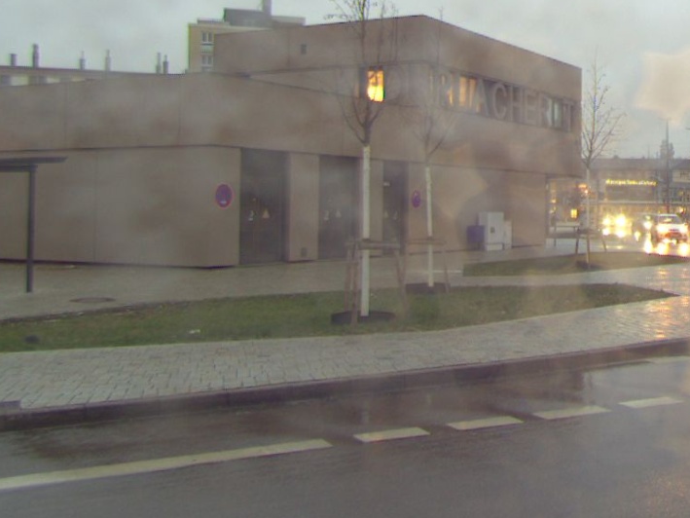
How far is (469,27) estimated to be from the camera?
110ft

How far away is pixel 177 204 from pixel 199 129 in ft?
6.01

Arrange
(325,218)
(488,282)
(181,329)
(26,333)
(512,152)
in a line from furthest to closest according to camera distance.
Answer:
(512,152)
(325,218)
(488,282)
(26,333)
(181,329)

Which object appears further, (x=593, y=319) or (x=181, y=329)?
(x=181, y=329)

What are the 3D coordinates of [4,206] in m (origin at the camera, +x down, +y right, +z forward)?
(-1.43, -8.88, 28.53)

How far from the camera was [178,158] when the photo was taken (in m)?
24.6

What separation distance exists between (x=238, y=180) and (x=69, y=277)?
16.7 ft

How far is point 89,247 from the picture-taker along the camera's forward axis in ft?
87.3

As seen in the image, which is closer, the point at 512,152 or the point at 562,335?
the point at 562,335

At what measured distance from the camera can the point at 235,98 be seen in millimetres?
24726

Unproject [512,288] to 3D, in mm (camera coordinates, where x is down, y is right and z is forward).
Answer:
(555, 3116, 17901)

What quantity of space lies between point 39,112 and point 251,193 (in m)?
6.12

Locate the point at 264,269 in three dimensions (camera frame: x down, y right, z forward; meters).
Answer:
(0.21, -1.73, 22.88)

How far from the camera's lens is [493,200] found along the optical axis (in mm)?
35334

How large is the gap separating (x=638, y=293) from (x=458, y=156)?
18.7 m

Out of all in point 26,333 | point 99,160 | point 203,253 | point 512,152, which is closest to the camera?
point 26,333

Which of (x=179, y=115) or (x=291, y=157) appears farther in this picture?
(x=291, y=157)

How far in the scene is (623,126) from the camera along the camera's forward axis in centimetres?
2488

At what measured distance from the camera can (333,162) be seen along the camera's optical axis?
93.2 ft

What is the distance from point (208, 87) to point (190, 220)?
10.2 feet

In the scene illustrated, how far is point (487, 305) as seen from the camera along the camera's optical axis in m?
14.4

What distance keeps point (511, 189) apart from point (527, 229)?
207 centimetres

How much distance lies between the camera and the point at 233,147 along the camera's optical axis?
2479 cm
